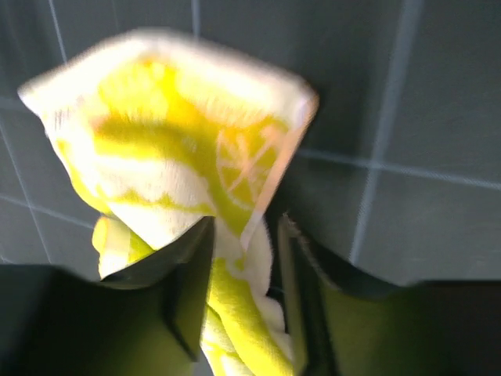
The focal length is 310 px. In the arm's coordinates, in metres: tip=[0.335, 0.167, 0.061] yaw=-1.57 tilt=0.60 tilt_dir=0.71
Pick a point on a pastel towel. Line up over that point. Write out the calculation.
Pastel towel: at (171, 129)
Spot straight below the gripper: (273, 194)
Gap right in the picture ≈ -0.059 m
Gap up in the picture ≈ 0.035 m
Picture right, in the arm's axes = (cos(yaw), sin(yaw)) = (cos(-1.57), sin(-1.57)) = (0.001, -1.000)
Picture up, in the arm's axes = (-sin(yaw), cos(yaw)) = (1.000, 0.001)
Move = gap right · picture right + gap up · picture up = -0.059 · (0.001, -1.000) + 0.035 · (1.000, 0.001) = (0.035, 0.059) m
New position = tip + move = (0.335, 0.167) + (0.035, 0.059) = (0.370, 0.226) m
Length of the move = √(0.035² + 0.059²) = 0.069 m
Already lined up (within 0.02 m)? 0.069 ≥ 0.02, so no
